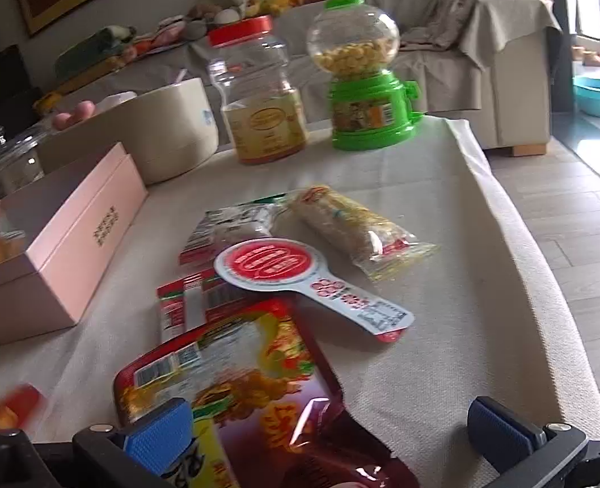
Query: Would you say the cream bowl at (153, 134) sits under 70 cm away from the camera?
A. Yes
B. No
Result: A.
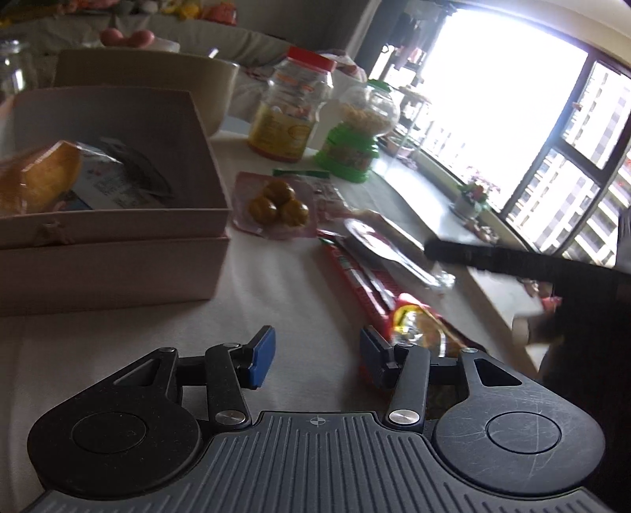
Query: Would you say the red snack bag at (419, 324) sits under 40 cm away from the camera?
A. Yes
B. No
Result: A.
